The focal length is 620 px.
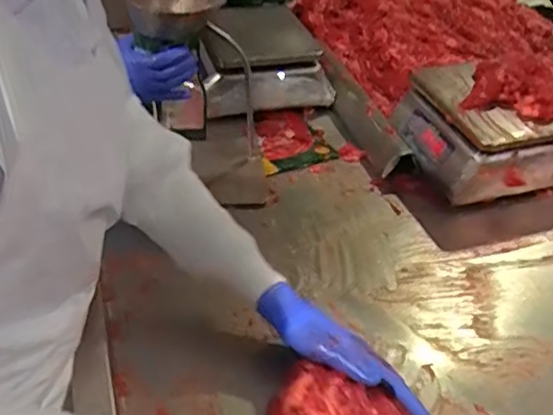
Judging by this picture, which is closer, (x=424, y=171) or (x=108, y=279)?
(x=108, y=279)

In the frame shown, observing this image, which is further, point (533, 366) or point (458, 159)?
point (458, 159)

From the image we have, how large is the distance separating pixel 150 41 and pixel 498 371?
1.931 ft

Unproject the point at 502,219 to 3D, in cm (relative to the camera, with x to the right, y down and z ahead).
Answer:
(33.1, 1.7, 92.3)

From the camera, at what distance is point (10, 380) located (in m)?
0.504

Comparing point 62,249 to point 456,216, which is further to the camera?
point 456,216

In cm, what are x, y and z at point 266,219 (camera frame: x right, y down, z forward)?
(-1.4, 1.7, 86.7)

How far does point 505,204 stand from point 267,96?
1.356ft

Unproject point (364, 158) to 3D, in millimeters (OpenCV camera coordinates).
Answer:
(140, -79, 999)

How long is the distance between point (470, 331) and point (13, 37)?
589mm

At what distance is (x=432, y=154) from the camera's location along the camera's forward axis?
3.081ft

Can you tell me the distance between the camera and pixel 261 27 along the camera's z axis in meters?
1.178

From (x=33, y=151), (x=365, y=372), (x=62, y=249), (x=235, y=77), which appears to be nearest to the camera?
(x=33, y=151)

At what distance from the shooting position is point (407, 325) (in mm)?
734

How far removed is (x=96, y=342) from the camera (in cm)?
62.1

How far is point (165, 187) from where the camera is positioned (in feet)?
2.094

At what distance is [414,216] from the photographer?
2.969 feet

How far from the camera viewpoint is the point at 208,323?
2.374ft

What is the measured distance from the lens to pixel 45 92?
45.1 centimetres

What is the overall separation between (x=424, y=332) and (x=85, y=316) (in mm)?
384

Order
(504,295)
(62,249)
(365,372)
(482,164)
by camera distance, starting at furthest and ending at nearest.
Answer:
(482,164), (504,295), (365,372), (62,249)

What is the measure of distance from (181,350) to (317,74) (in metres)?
0.547

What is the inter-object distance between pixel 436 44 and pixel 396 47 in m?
0.085
